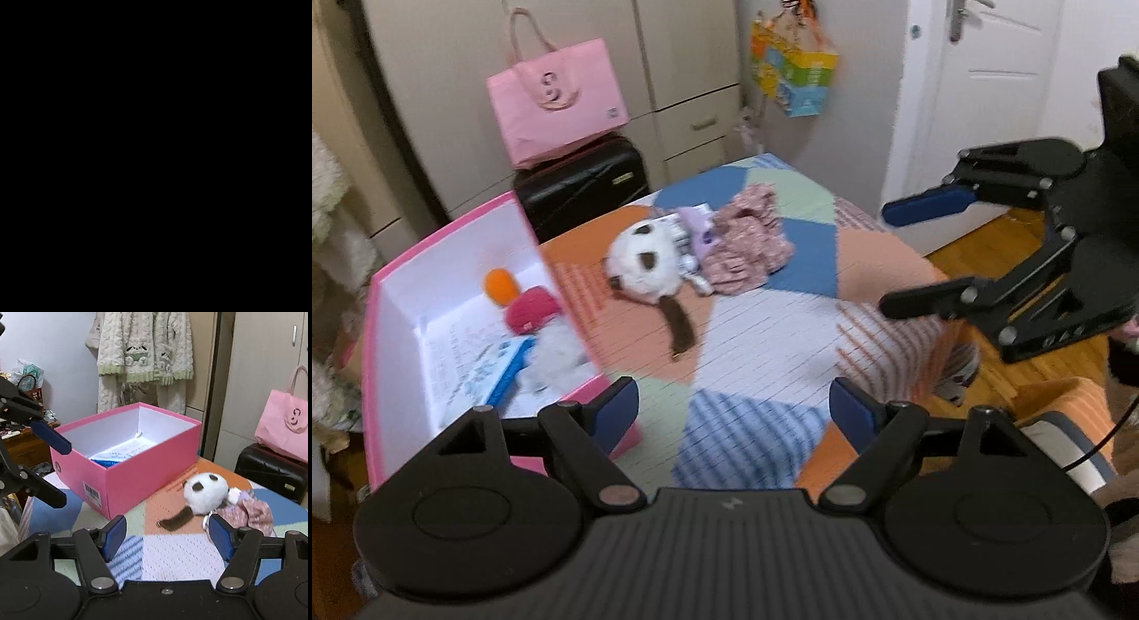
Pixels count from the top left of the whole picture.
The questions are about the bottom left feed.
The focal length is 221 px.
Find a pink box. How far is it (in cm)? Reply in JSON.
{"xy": [123, 472], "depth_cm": 33.8}
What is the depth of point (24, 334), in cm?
98.3
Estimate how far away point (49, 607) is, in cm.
4.3
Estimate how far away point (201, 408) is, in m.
1.343
